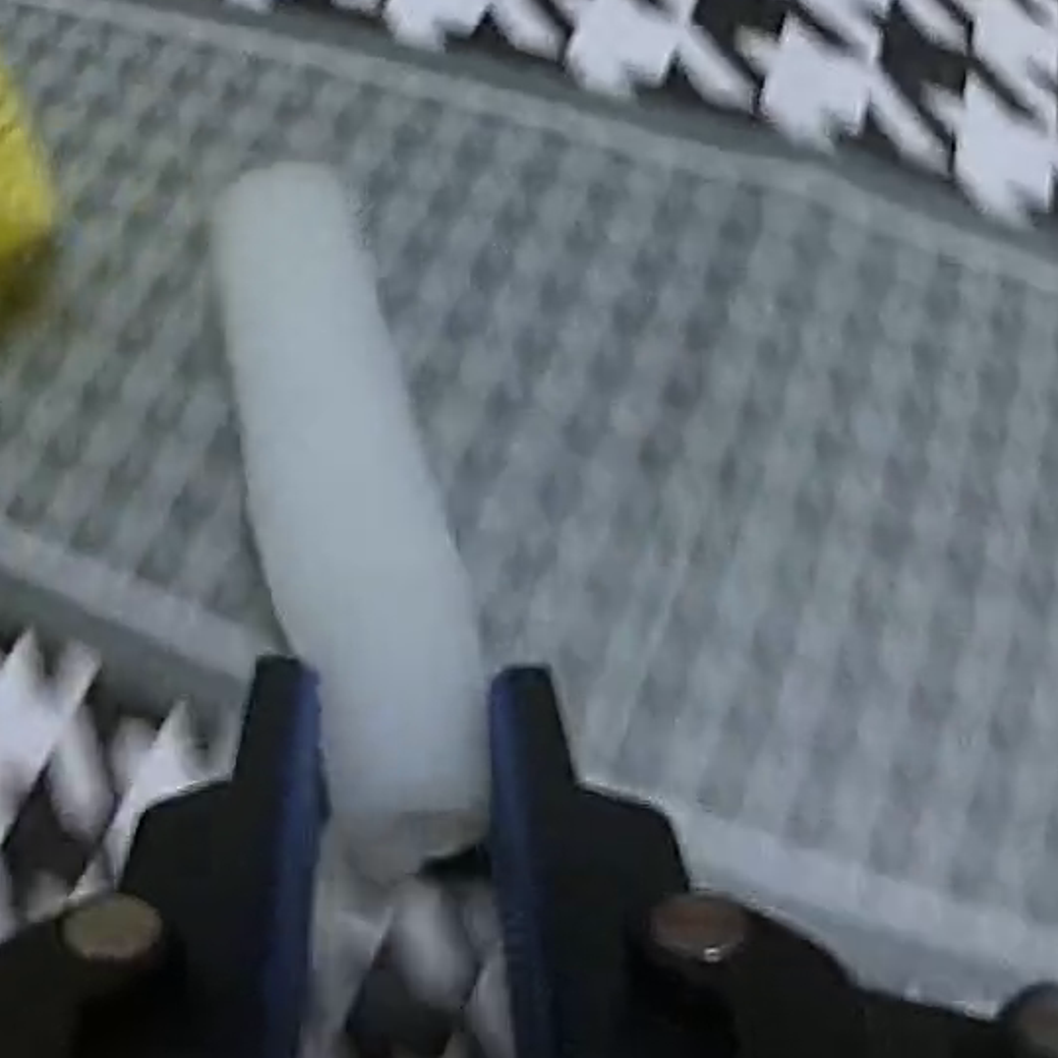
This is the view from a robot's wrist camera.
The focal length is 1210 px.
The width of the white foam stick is 2.4 cm.
